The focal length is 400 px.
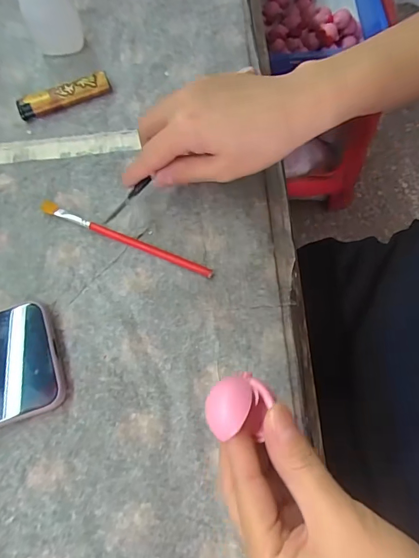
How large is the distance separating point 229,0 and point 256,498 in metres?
0.421

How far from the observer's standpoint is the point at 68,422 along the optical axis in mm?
260

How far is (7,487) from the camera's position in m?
0.249

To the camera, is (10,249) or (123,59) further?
(123,59)

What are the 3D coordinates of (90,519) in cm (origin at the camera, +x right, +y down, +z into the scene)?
(-7.2, 14.6, 24.1)

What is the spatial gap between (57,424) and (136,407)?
2.08 inches

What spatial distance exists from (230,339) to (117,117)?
215 mm

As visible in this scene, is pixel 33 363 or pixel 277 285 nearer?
pixel 33 363

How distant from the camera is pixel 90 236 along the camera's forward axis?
0.301 meters

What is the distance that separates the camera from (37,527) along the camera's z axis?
0.787ft

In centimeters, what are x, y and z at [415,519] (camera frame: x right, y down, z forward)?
(14.8, 17.2, 28.3)

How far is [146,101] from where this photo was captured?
0.344 meters

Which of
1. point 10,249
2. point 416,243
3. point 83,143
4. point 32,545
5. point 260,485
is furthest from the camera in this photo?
point 416,243

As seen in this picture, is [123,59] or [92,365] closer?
[92,365]

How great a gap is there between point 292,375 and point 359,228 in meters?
0.963

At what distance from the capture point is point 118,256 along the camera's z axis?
297mm

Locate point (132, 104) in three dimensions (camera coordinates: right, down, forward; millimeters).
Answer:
(-67, -152, 345)

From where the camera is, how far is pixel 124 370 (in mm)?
269

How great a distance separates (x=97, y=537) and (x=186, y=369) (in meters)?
0.111

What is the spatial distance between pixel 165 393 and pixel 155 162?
0.155 meters

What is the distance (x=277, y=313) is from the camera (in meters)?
0.279

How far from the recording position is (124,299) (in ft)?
0.934

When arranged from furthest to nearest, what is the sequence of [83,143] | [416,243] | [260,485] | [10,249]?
1. [416,243]
2. [83,143]
3. [10,249]
4. [260,485]
